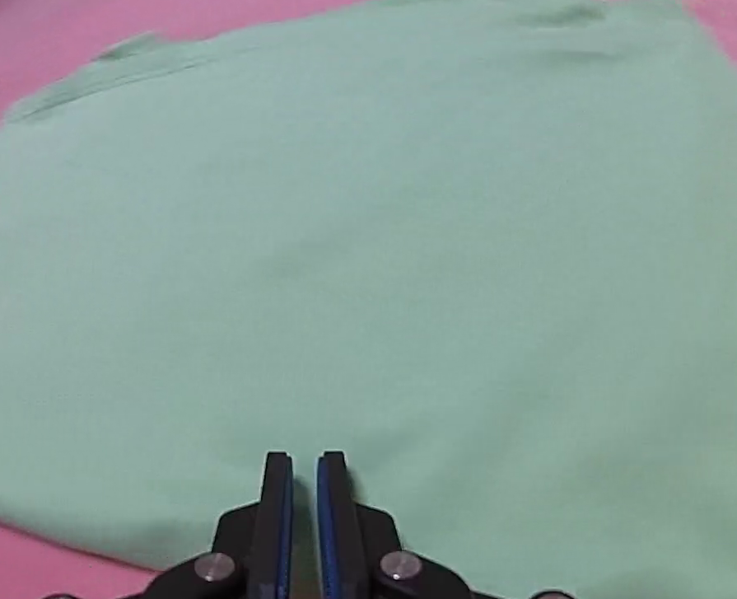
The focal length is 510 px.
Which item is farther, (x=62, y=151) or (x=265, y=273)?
(x=62, y=151)

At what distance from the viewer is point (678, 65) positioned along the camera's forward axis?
17.7 centimetres

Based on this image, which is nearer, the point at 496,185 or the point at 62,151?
the point at 496,185

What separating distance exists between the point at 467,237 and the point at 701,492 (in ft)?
0.326

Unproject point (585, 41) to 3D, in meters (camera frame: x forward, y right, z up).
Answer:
(0.196, 0.104, 0.119)

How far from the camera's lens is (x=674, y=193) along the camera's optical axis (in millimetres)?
143

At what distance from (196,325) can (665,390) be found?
0.464 ft

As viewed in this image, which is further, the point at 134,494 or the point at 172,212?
the point at 172,212

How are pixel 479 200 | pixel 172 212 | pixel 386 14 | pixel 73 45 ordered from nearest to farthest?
1. pixel 479 200
2. pixel 172 212
3. pixel 386 14
4. pixel 73 45

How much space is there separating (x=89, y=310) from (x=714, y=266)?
0.217m

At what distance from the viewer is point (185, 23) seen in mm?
319

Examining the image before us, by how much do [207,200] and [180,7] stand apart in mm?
282

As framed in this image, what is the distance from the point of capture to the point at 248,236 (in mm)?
171

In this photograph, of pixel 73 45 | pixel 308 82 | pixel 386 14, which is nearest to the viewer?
pixel 308 82

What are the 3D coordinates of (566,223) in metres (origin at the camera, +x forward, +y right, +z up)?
(0.147, 0.062, 0.024)

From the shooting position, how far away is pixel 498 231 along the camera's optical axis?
5.91 inches

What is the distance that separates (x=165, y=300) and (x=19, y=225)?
0.130 metres

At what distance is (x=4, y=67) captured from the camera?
18.06 inches

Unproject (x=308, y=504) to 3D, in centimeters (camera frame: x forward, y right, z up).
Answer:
(11.6, -1.4, -5.0)

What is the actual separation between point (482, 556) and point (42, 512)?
134 millimetres

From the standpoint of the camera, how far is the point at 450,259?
148mm

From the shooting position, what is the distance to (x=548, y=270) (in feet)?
0.457

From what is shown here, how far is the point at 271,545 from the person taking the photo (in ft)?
0.252
